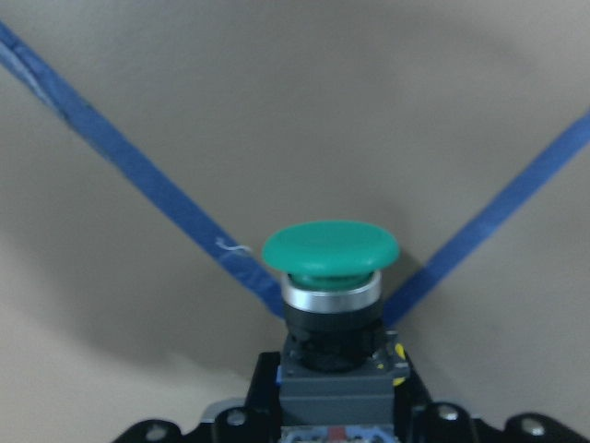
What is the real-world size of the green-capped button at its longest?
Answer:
Taking its longest dimension, the green-capped button measures about 4.2cm.
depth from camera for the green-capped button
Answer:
The distance from the camera to the green-capped button is 12.6cm.
